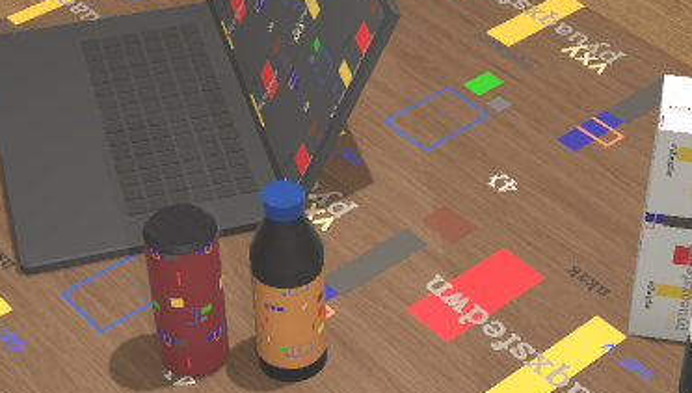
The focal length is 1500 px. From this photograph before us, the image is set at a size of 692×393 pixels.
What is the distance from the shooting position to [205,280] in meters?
1.085

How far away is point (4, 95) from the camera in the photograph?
140.1 cm

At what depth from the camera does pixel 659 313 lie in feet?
3.776

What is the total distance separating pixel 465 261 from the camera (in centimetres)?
123.9

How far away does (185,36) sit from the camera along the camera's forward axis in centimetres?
146.8

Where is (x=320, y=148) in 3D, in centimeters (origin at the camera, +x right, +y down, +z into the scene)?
(-2.0, -4.0, 123.9)

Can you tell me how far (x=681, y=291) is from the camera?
1131mm

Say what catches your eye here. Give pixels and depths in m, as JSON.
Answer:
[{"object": "can", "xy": [186, 289], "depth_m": 1.083}]

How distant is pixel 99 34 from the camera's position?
58.02 inches

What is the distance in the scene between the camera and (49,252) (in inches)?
48.78
